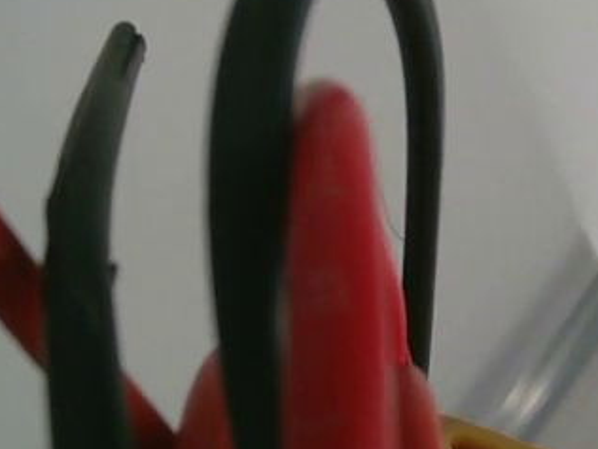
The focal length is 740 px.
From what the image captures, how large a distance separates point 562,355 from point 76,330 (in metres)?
0.953

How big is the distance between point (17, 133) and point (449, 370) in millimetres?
609

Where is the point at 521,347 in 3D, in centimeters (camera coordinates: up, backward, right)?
(-16.4, -98.0, 29.8)

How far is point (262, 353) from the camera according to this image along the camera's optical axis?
0.213 feet

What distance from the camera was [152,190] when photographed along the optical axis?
61.1 centimetres

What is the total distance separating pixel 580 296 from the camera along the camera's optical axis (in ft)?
3.155

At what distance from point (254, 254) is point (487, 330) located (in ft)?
3.066

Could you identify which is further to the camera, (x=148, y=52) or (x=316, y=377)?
(x=148, y=52)

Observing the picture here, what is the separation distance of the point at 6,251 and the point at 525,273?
94.7cm

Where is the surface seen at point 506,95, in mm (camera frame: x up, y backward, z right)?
(149, -836, 241)

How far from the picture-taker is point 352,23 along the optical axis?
677mm

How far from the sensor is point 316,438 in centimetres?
5.3

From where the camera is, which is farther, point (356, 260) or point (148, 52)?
point (148, 52)

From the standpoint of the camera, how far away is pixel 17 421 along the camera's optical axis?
1.975ft

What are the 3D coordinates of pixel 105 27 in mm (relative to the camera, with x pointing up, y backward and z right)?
(146, -547, -143)

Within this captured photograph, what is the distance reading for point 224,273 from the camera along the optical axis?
6.5 centimetres

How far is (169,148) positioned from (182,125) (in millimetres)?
21

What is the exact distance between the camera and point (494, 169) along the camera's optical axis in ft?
2.827

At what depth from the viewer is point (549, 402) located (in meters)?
0.917

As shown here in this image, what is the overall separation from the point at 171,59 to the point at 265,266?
54.6cm
